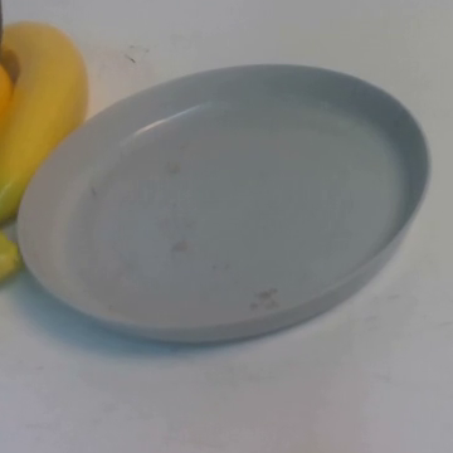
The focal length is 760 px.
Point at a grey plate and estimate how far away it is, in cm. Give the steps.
Position in the image: (228, 205)
Endpoints: (22, 256), (428, 155)
Size in the image = sqrt((428 - 22)^2 + (256 - 155)^2) = 418 px
True size: about 18.8 cm
Depth = focal length * true size / size in the image = 760 * 18.8 / 418 = 34.2 cm
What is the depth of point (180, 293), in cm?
32.0
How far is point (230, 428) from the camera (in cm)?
27.1
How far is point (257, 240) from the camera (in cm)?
34.0
